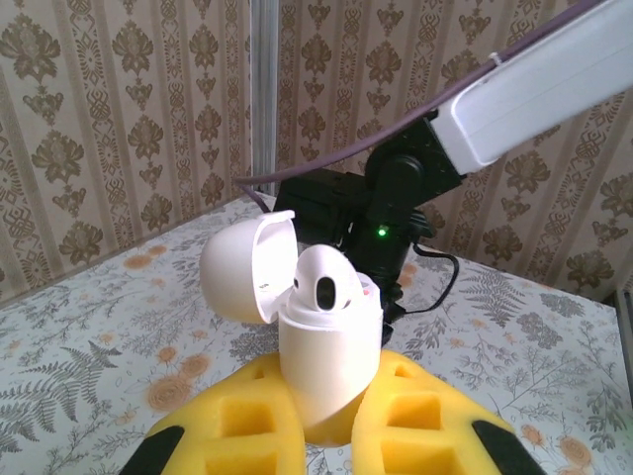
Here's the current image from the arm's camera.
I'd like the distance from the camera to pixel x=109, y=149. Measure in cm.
about 58.8 cm

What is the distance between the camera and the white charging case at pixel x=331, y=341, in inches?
about 2.7 in

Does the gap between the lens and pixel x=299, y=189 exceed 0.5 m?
no

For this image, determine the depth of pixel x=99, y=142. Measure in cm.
about 57.2 cm

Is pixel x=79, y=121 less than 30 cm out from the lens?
no

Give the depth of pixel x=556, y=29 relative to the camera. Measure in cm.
about 24.3 cm

